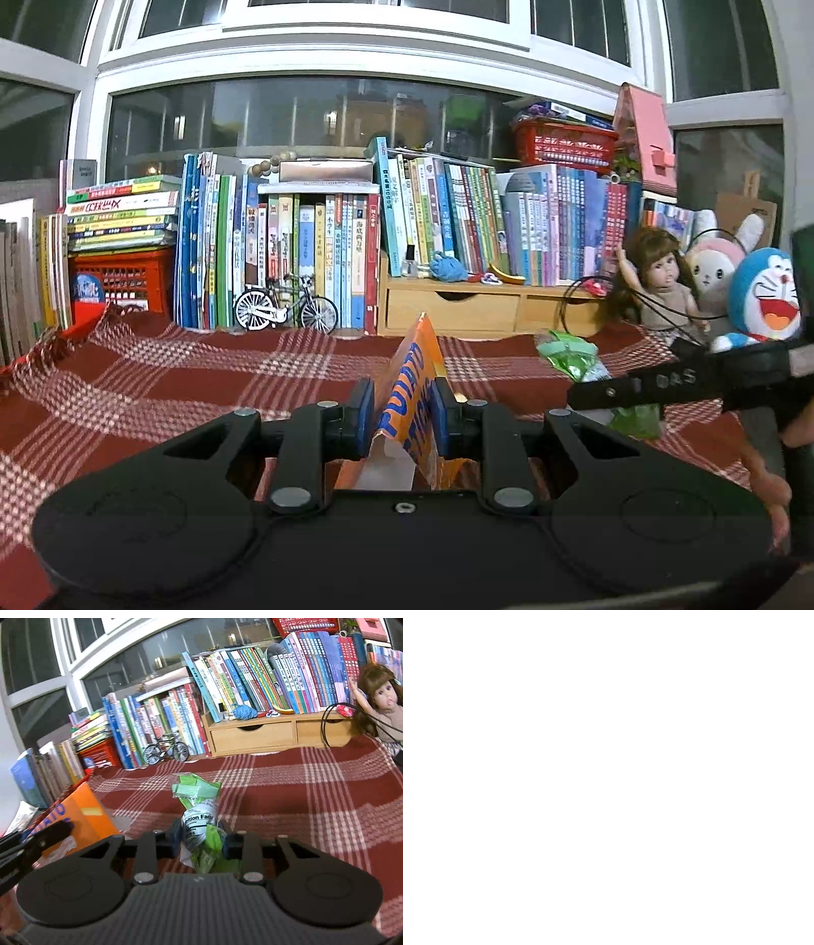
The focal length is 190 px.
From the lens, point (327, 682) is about 37.4 centimetres away.
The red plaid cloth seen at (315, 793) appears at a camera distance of 28.4 centimetres.
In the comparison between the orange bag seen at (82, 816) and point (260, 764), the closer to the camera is the orange bag seen at (82, 816).
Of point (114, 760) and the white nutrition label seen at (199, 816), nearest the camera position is the white nutrition label seen at (199, 816).
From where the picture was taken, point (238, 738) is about 51.8 centimetres away.
